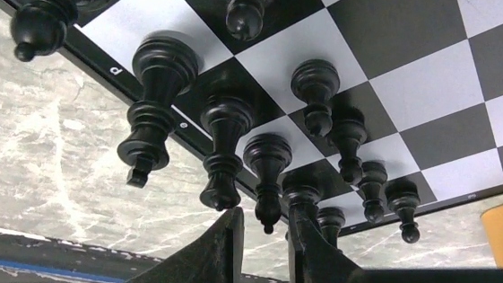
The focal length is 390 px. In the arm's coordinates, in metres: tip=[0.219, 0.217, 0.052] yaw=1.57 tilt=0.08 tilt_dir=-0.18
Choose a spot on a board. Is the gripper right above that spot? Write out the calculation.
Board: pixel (487, 47)
Spot straight below the gripper: (266, 215)
Gap right in the picture ≈ 0.069 m
Gap up in the picture ≈ 0.057 m
Picture right, in the arm's axes = (cos(yaw), sin(yaw)) = (cos(1.57), sin(1.57)) = (0.001, 1.000)
Picture up, in the arm's axes = (-sin(yaw), cos(yaw)) = (-1.000, 0.001)
Move = gap right * picture right + gap up * picture up = 0.069 * (0.001, 1.000) + 0.057 * (-1.000, 0.001) = (-0.057, 0.069) m
Goal = tip + move = (0.219, 0.217) + (-0.057, 0.069) = (0.162, 0.286) m
Distance to move = sqrt((-0.057)^2 + 0.069^2) = 0.089 m
Lined up (within 0.02 m)? 0.089 >= 0.02, so no
